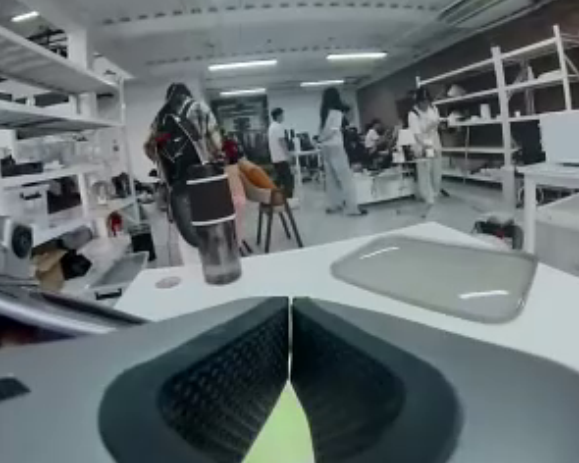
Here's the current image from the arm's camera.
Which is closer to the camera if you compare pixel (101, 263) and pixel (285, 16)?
Pixel (101, 263).
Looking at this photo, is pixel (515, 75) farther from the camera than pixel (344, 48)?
No.
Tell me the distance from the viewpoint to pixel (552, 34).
2.37 metres.
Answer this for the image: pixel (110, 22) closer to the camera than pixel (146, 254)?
No.
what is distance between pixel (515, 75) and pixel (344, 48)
2.84 metres.
